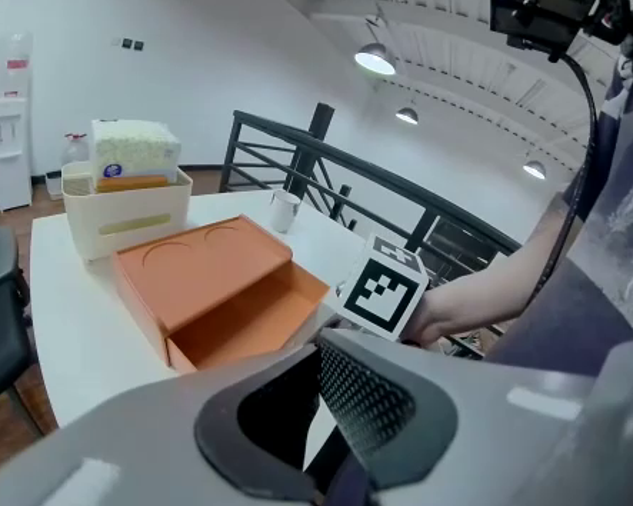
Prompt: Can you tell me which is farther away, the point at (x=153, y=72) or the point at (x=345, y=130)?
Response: The point at (x=345, y=130)

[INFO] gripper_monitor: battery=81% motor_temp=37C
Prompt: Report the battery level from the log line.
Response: 81%

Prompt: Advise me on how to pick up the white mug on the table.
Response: Grip it gently around its sides or by the handle, keeping it upright in case there is something in it.

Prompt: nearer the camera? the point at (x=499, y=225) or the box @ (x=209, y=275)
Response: The box @ (x=209, y=275)

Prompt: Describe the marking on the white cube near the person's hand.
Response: It has black square markers with a blocky white pattern inside, like fiducial tags.

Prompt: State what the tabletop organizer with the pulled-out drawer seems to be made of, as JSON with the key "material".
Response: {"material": "plastic"}

